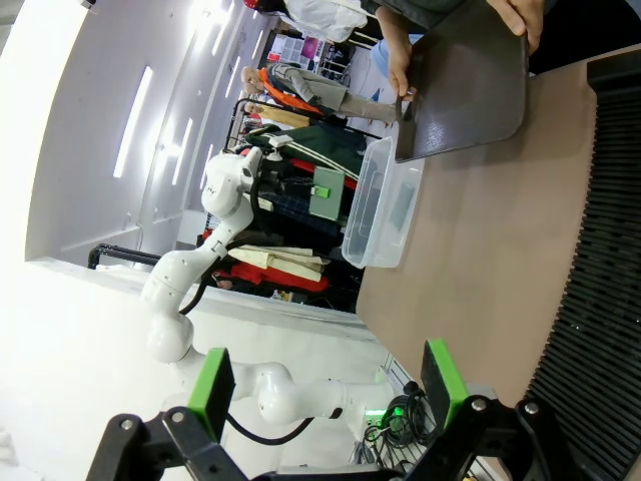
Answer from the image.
Q1. Check the photo: how much farther is the spot at [376, 250] than the spot at [591, 408]?
A1. 54.1 cm

Q2. Check the photo: how much farther is the spot at [267, 353] than the spot at [538, 121]?
A2. 59.2 cm

Q3. Check the photo: how much farther is the spot at [70, 325] than the spot at [523, 250]?
A3. 51.5 cm

Q4. dist the spot at [538, 121] to the spot at [376, 250]?
A4. 45.5 cm

Q5. Tell me how far it is between the spot at [528, 138] and the spot at [267, 353].
A5. 85.7 cm

